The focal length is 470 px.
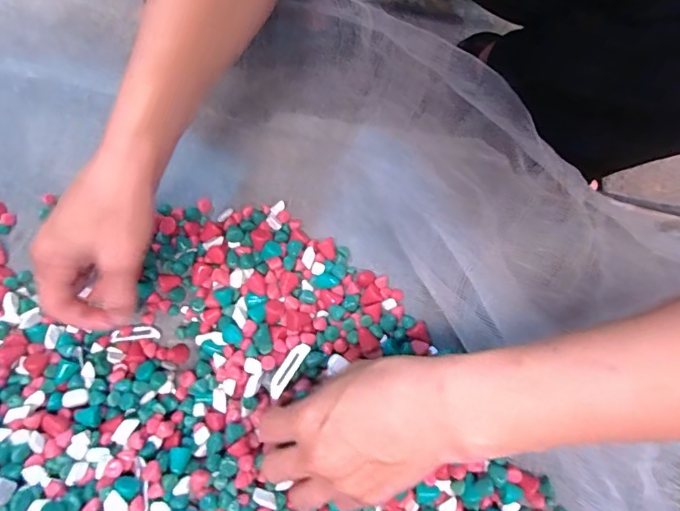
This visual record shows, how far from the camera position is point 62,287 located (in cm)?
29.4

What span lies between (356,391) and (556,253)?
0.157m

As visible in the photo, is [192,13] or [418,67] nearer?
[192,13]

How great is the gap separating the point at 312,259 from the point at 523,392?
18.4 centimetres

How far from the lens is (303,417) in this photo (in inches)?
10.60

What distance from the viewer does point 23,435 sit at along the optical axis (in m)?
0.305

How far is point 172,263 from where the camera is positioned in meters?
0.370

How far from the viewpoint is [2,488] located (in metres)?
0.286

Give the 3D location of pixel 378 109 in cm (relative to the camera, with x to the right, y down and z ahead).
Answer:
(3.0, -11.3, 35.4)

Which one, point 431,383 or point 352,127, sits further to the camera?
point 352,127

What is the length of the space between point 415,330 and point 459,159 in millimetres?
130

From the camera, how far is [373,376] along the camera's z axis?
0.846 feet

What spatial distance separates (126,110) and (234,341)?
0.170 m

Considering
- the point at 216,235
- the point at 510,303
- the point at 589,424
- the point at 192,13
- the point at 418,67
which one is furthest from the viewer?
the point at 216,235

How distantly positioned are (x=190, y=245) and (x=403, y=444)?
22.0 cm

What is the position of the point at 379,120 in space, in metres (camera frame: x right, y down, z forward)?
(0.031, -0.103, 0.351)

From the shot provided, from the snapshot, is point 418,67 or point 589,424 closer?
point 589,424

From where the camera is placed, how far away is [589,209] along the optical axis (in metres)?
0.310

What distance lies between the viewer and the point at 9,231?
1.267ft

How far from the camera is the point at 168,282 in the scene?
1.195 feet

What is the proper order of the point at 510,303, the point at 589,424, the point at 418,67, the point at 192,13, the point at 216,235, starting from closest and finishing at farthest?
the point at 589,424
the point at 192,13
the point at 510,303
the point at 418,67
the point at 216,235

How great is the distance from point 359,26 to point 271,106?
99 millimetres

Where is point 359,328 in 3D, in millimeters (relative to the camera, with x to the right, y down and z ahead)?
(14, 51, 339)
